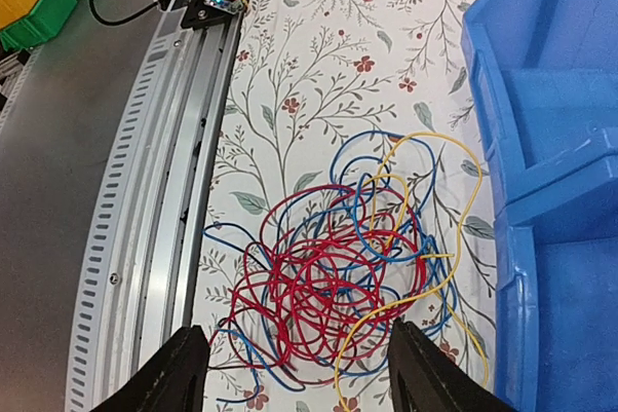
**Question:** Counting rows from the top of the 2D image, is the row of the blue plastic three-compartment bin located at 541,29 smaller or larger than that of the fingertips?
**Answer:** Smaller

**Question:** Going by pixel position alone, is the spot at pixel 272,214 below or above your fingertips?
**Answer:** Above

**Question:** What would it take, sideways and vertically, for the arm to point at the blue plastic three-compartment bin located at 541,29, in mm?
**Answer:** Right by 196 millimeters and up by 92 millimeters

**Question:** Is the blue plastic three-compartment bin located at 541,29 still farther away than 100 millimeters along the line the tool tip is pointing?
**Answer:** Yep

